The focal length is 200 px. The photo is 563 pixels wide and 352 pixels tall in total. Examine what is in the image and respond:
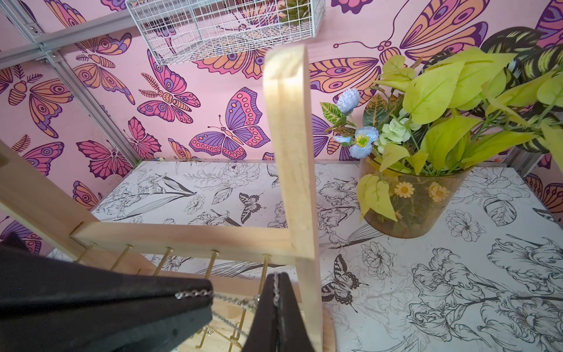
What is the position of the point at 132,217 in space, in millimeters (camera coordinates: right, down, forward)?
(-414, 120, 569)

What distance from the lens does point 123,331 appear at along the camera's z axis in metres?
0.064

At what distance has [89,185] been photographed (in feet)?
2.259

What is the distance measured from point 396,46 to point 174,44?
19.91 inches

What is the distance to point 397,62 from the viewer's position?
0.310 metres

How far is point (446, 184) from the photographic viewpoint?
0.949ft

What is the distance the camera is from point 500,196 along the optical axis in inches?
15.78

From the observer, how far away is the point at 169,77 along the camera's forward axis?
55.5 cm

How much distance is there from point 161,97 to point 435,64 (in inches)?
26.13

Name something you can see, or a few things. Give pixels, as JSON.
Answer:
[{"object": "necklace", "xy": [234, 299]}]

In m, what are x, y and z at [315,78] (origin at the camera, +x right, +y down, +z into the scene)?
(0.092, -0.206, 0.464)

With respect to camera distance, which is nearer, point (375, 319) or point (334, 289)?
point (375, 319)

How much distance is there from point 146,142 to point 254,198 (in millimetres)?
522

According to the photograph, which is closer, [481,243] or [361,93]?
[481,243]

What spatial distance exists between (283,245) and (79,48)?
80.8cm

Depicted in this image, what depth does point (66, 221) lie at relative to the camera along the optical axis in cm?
17.0

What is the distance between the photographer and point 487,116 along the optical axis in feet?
0.820

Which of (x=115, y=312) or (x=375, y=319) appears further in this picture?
(x=375, y=319)
